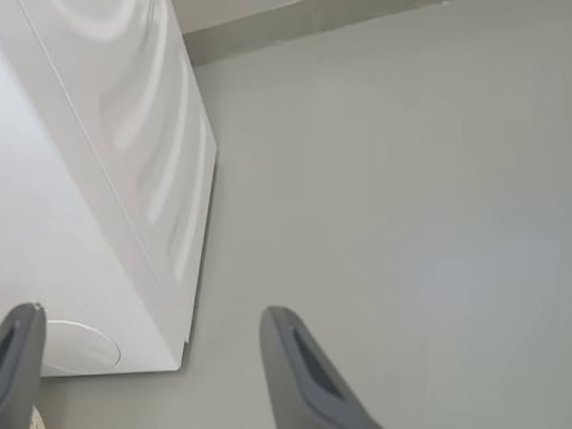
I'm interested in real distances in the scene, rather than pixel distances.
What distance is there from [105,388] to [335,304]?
0.899 ft

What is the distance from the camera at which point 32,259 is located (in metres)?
0.459

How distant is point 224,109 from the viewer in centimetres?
100.2

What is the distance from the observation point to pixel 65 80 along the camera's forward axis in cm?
40.5

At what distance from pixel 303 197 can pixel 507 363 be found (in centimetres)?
32.3

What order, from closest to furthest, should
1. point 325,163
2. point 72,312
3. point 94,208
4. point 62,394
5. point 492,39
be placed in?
point 94,208 < point 72,312 < point 62,394 < point 325,163 < point 492,39

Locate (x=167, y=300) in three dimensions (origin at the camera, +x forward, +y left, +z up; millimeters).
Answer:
(565, 119, -90)

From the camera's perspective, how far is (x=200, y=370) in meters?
0.602

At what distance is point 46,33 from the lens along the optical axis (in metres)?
0.382

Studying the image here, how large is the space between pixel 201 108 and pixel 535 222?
0.437m

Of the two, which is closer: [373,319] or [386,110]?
[373,319]

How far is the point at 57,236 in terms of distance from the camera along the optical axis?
438 mm

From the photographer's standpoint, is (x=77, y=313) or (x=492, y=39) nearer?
(x=77, y=313)

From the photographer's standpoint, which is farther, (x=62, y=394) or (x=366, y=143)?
(x=366, y=143)

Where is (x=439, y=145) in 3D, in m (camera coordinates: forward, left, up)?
(0.806, -0.194, 0.090)

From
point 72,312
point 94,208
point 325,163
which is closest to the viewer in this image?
point 94,208

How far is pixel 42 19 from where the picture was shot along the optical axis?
15.02 inches

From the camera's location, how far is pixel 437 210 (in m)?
0.720

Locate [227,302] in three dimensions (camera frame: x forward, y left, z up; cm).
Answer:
(66.9, 6.8, -10.5)

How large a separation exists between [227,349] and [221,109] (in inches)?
20.40

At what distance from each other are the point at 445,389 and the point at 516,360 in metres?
0.067

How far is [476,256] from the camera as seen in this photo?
65.7 centimetres

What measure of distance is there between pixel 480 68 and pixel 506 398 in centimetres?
54.9
